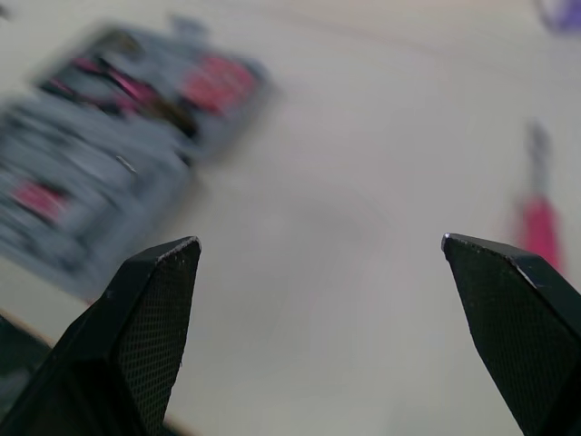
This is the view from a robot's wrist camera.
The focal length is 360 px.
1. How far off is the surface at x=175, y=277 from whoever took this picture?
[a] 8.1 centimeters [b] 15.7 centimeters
a
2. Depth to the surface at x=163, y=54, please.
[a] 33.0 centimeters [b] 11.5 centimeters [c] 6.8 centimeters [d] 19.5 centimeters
a
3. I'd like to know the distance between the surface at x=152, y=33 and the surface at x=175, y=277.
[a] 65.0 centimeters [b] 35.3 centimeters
b
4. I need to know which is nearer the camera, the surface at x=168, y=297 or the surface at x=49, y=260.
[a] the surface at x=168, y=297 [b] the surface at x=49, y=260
a
